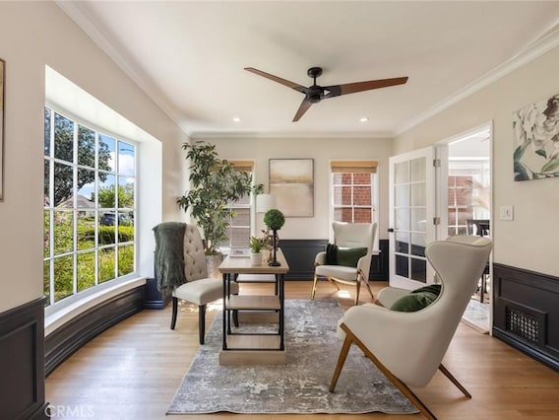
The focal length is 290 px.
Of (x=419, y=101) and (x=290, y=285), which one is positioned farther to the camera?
(x=290, y=285)

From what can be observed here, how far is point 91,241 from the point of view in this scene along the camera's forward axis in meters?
2.69

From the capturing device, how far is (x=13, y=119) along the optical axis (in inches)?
54.0

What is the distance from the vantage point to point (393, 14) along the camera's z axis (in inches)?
74.6

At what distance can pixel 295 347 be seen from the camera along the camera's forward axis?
2.46 m

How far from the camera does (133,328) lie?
2757mm

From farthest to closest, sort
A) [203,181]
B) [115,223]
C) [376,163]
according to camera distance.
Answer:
[376,163] > [203,181] > [115,223]

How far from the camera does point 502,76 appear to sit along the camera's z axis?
8.86ft

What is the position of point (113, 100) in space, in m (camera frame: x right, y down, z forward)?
(-1.39, -0.92, 2.35)

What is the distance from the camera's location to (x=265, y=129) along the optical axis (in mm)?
4568

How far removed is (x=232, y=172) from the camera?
4.25 m

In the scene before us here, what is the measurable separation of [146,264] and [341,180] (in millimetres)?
3273

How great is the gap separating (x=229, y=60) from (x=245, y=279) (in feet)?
11.3

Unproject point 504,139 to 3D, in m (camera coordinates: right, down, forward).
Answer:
(2.03, -0.64, 2.70)

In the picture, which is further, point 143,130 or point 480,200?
point 480,200

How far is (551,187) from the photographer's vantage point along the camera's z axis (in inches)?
89.4

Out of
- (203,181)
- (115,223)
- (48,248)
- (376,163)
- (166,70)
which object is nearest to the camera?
(48,248)

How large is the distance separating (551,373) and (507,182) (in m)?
1.51

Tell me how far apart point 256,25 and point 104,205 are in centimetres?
226

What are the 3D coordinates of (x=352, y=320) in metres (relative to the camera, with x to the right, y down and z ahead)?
(0.44, 0.66, 1.75)

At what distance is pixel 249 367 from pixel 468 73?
3.22m

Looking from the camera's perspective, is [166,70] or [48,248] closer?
[48,248]

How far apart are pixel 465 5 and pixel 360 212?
11.1ft
